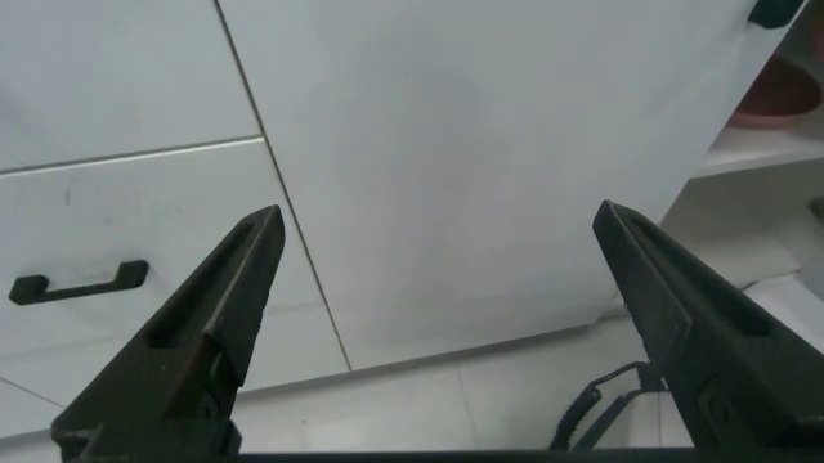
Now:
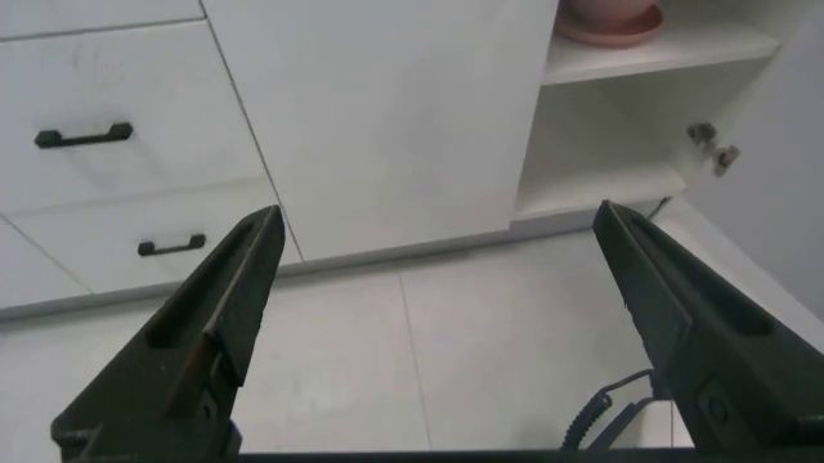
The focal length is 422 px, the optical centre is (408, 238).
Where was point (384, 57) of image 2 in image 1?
[504, 168]
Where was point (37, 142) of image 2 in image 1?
[13, 297]
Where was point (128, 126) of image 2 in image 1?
[142, 265]
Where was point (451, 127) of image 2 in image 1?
[563, 235]
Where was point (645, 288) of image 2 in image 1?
on the gripper
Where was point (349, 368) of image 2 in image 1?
out of view
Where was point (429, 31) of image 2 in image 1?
[571, 136]
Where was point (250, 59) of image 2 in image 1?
[321, 182]
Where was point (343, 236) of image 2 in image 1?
[404, 344]
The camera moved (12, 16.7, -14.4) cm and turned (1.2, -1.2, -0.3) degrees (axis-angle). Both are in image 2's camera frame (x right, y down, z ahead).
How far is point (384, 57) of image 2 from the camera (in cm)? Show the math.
In image 1: (504, 168)
Lens distortion: small
Corrected for the turn = (504, 168) rotated by (-1.2, 1.2, 0.3) degrees = (513, 177)
Shift in x = 513 - 384 = 129 px
Pixels from centre = 513 - 408 = 105 px
Depth = (focal length × move right - pixels from centre × move ahead) / shift = (422 × 12 - 105 × (-14.4)) / 129 = (5064 - (-1512)) / 129 = 6576 / 129 = 51.0 cm
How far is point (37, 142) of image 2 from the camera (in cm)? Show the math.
In image 1: (13, 297)
Lens distortion: small
Corrected for the turn = (13, 297) rotated by (-1.2, 1.2, 0.3) degrees = (28, 303)
Shift in y = 303 - 142 = 161 px
Pixels from centre = 303 - 238 = 65 px
Depth = (focal length × move down - pixels from centre × move ahead) / shift = (422 × 16.7 - 65 × (-14.4)) / 161 = (7047.4 - (-936)) / 161 = 7983.4 / 161 = 49.6 cm
